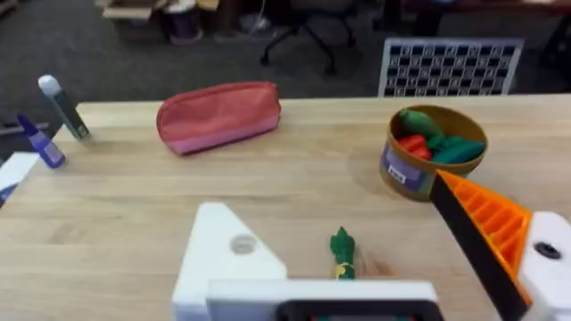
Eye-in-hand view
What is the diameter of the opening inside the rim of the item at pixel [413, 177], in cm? 13 cm
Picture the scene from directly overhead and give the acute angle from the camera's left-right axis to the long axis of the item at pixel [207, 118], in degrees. 20 deg
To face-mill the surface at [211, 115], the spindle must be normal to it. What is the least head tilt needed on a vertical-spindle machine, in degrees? 57 deg
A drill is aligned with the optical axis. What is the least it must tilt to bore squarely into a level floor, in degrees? 45 deg
